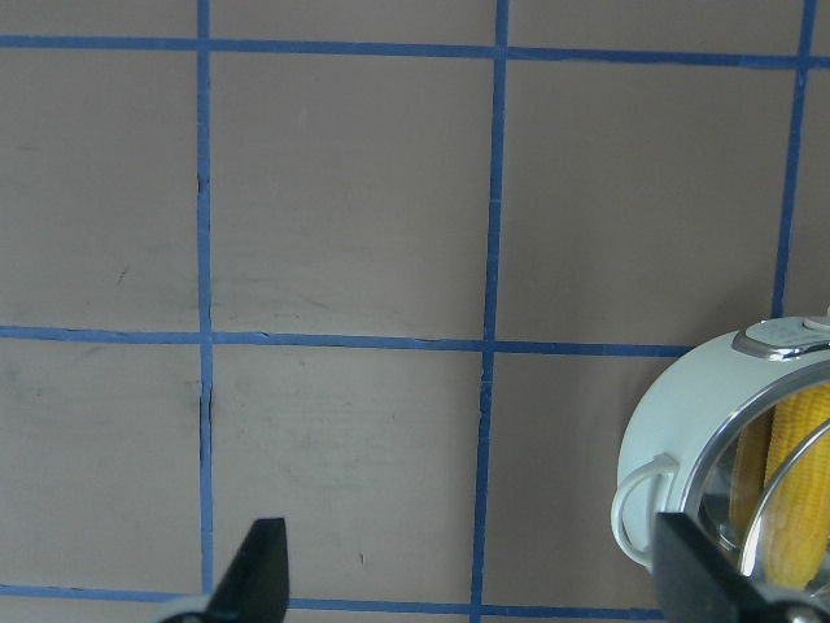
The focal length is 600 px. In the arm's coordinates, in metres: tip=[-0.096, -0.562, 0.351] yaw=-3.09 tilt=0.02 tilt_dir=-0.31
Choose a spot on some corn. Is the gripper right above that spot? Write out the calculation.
Corn: pixel (796, 518)
Where the gripper would land: (441, 340)
Gap right in the picture ≈ 0.254 m
Gap up in the picture ≈ -0.119 m
Picture right, in the arm's axes = (cos(yaw), sin(yaw)) = (cos(-3.09), sin(-3.09)) = (-0.999, -0.052)
Picture up, in the arm's axes = (-sin(yaw), cos(yaw)) = (0.052, -0.999)
Move = gap right × picture right + gap up × picture up = 0.254 × (-0.999, -0.052) + (-0.119) × (0.052, -0.999) = (-0.260, 0.106) m
New position = tip + move = (-0.096, -0.562) + (-0.260, 0.106) = (-0.356, -0.456) m
Distance to move = √((-0.260)² + 0.106²) = 0.281 m
Lined up (within 0.02 m)? 0.281 ≥ 0.02, so no
